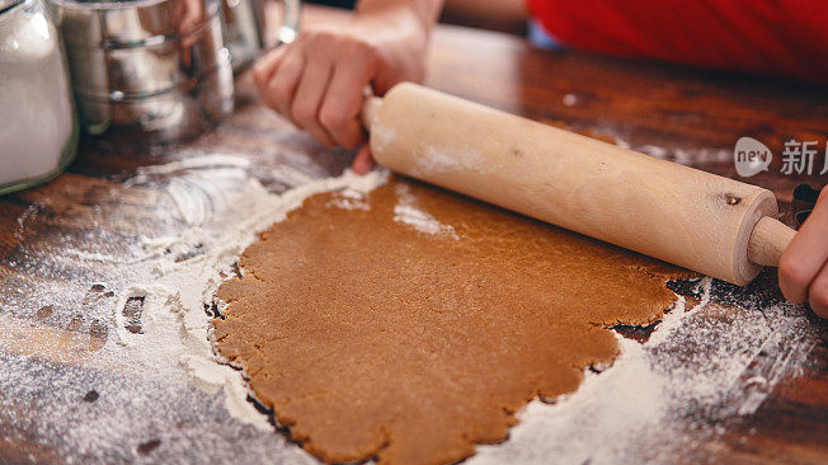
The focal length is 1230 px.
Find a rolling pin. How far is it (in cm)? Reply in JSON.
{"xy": [579, 182], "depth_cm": 67.1}
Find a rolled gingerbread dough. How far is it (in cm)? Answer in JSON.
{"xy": [423, 320], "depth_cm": 62.7}
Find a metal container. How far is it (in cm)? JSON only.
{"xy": [164, 26], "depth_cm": 74.6}
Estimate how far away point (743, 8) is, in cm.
79.7
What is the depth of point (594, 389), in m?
0.593
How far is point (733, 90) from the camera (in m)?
0.810
